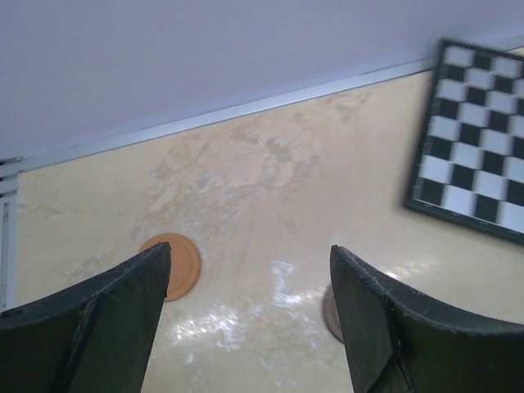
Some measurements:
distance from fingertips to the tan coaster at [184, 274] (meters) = 0.292
